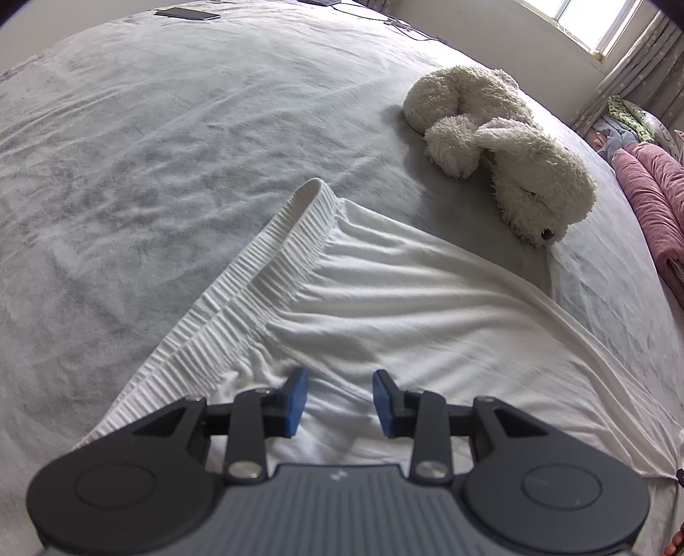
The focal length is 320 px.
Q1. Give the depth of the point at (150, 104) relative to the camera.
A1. Somewhere near 245 millimeters.

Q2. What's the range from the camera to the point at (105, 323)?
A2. Roughly 143 millimeters from the viewpoint.

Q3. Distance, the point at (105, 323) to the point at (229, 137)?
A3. It comes to 189 millimeters.

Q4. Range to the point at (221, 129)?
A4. Depth: 246 millimeters.

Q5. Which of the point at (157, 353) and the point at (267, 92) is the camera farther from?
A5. The point at (267, 92) sits farther back.

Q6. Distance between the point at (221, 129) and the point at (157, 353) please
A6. Roughly 209 millimeters in a straight line.

